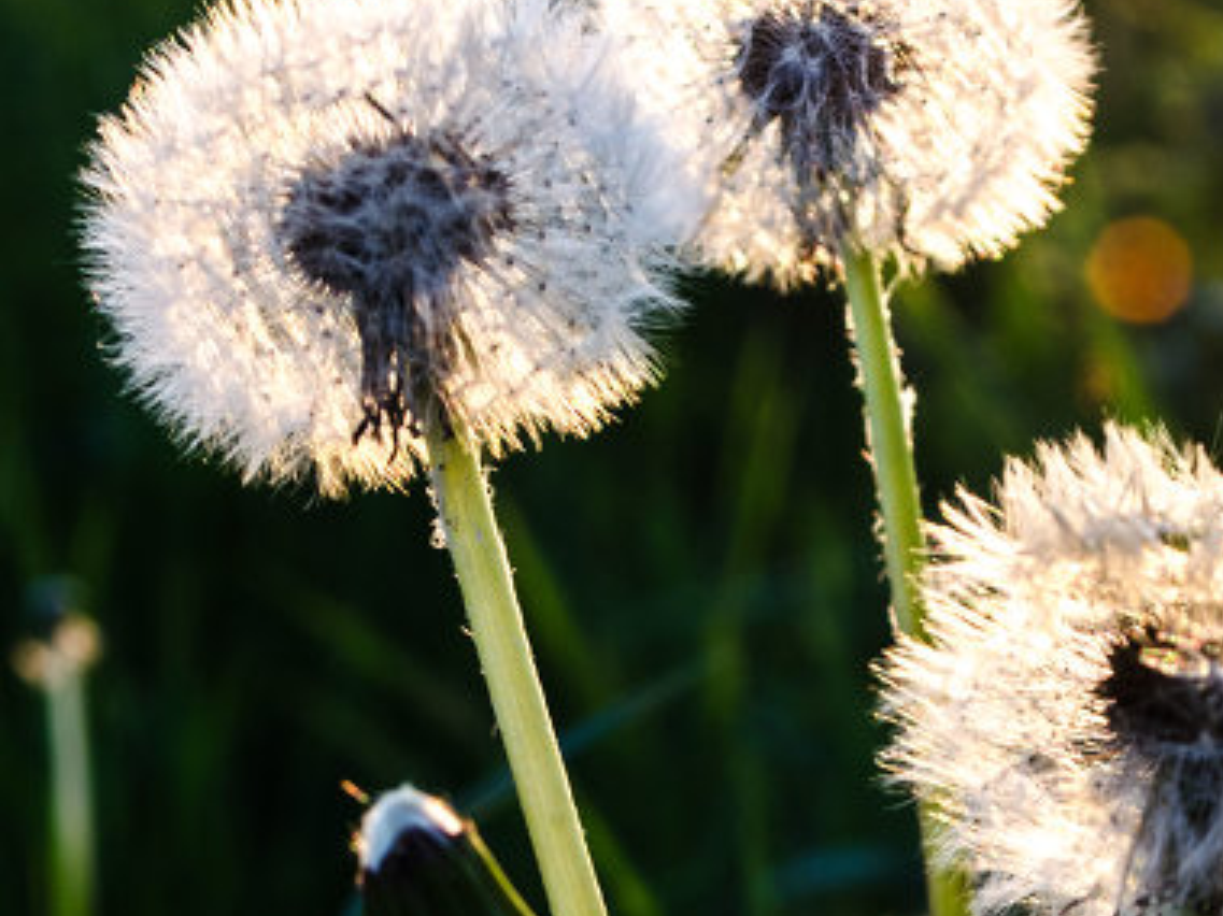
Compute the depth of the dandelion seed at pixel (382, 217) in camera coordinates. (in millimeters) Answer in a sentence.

The depth of the dandelion seed at pixel (382, 217) is 286 millimetres.

